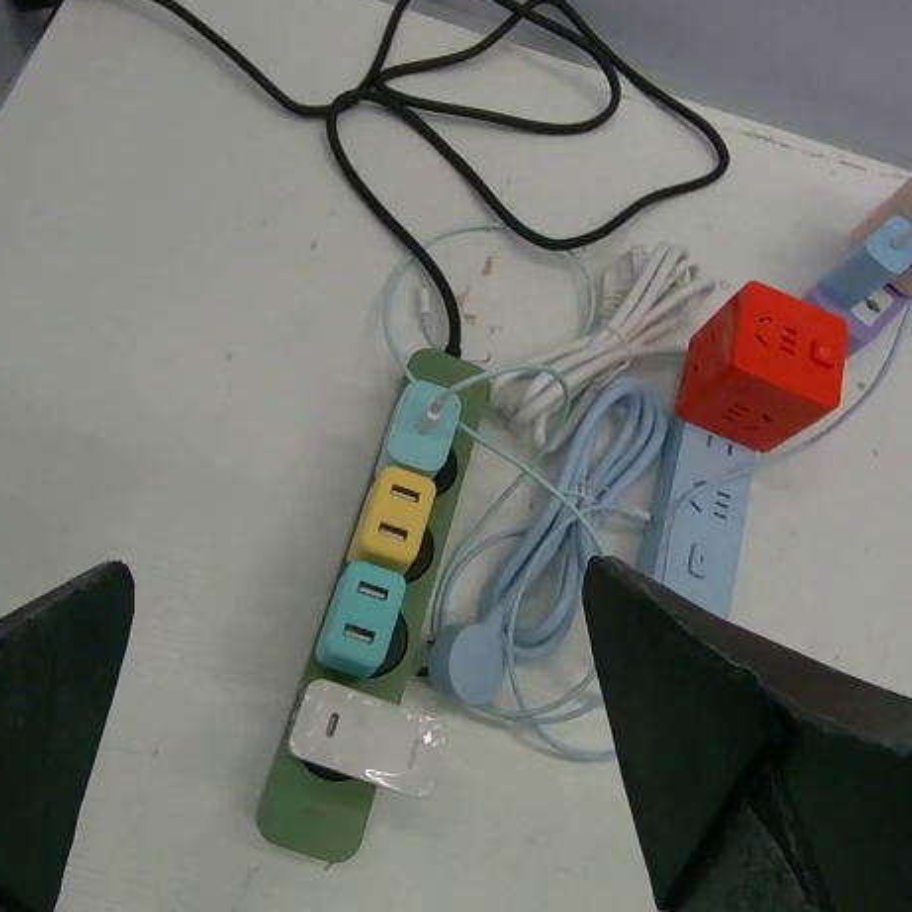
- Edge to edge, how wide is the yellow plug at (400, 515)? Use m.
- 0.027 meters
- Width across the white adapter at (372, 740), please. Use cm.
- 2.8 centimeters
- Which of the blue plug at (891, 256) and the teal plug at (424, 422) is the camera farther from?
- The blue plug
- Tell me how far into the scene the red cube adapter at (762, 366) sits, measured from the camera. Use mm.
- 377 millimeters
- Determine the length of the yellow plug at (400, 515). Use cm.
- 4.2 centimeters
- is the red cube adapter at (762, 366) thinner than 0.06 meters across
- Nope
